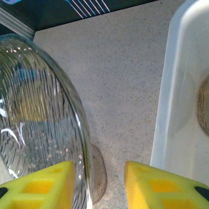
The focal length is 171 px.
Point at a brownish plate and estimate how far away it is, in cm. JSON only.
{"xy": [98, 174], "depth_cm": 40.4}
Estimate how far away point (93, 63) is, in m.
0.503
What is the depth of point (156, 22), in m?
0.416
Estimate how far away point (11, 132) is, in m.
0.176
